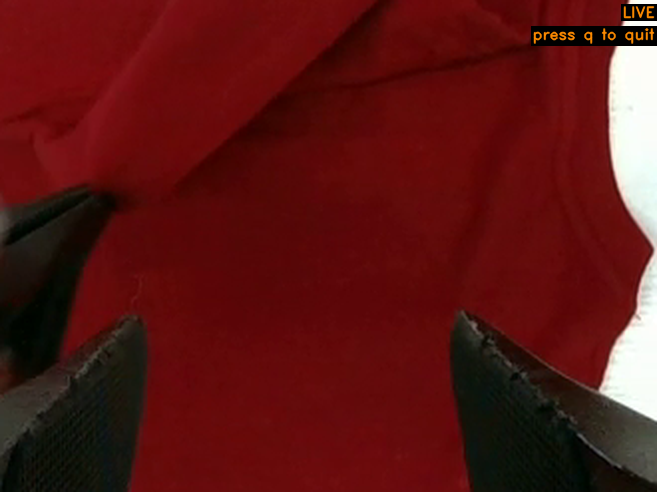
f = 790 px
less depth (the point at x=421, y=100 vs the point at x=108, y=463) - The point at x=108, y=463.
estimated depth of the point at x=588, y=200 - 32.0 centimeters.
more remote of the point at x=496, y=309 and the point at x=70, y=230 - The point at x=496, y=309.
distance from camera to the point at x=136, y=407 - 13.3 centimeters.
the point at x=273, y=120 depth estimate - 34.4 centimeters.
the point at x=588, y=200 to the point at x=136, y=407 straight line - 23.6 centimeters.
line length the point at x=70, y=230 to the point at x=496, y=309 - 17.8 centimeters.
